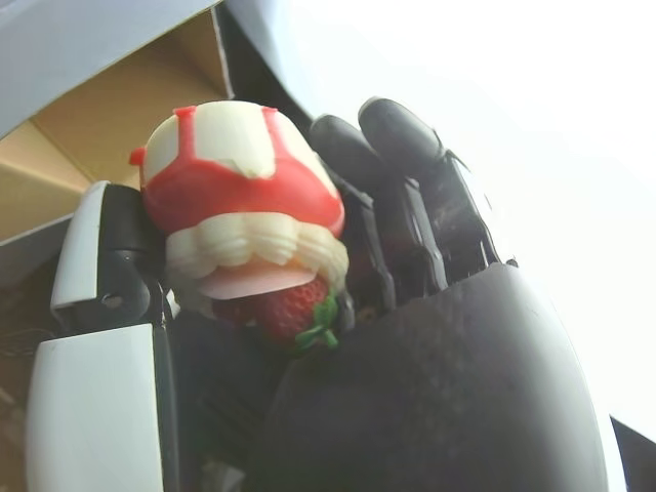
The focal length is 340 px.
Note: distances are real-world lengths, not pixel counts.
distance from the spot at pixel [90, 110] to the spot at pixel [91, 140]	1.0 inches
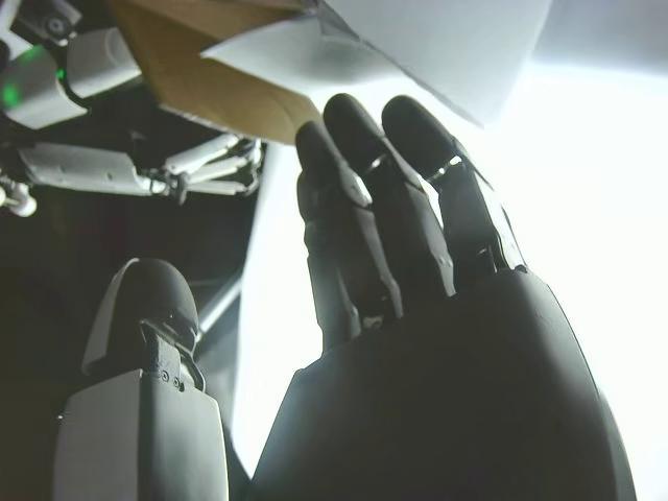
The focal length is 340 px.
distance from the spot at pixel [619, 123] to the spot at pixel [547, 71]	2.7 inches
